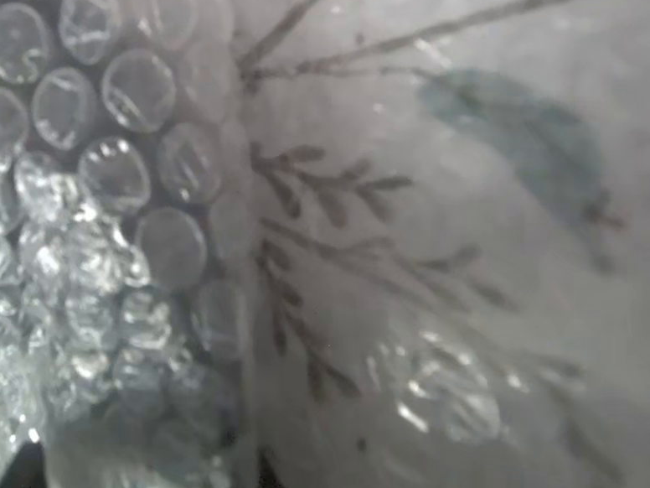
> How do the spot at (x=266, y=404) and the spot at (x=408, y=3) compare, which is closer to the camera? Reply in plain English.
For the spot at (x=266, y=404) versus the spot at (x=408, y=3), closer to the camera is the spot at (x=408, y=3).
